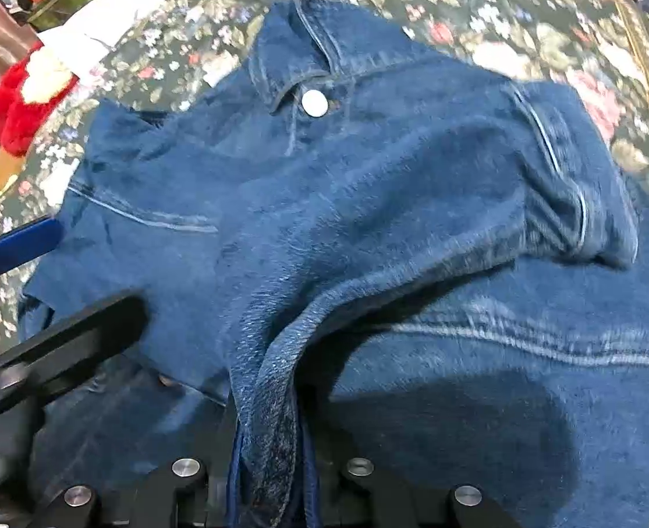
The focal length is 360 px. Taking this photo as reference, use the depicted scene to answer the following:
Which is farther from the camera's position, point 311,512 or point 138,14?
point 138,14

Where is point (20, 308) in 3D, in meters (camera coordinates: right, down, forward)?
(-0.298, 0.035, 0.258)

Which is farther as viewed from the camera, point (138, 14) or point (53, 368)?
point (138, 14)

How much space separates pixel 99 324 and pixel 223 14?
392 mm

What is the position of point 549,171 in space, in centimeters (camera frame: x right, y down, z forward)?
(9.6, -4.1, 12.6)

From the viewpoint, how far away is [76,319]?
8.5 centimetres

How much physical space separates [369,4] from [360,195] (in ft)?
0.75

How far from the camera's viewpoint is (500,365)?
112mm

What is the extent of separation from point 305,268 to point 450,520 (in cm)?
8.2

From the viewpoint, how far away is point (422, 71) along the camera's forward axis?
189mm

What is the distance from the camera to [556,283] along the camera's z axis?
121 mm

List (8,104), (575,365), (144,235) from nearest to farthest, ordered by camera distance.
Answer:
(575,365), (144,235), (8,104)

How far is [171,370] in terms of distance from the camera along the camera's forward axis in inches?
6.74

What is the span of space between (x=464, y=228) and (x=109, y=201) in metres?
0.29

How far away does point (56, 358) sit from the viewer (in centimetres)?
7.2

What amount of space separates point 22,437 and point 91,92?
1.450 ft

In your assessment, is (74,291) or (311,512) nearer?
(311,512)

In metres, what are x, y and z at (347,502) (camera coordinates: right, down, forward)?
(0.007, 0.051, 0.065)

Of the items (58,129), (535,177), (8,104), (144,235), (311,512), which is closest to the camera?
(311,512)

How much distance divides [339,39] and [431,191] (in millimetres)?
158

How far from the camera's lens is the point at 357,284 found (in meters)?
0.11

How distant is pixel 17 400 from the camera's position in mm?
60

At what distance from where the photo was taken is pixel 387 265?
4.75 inches
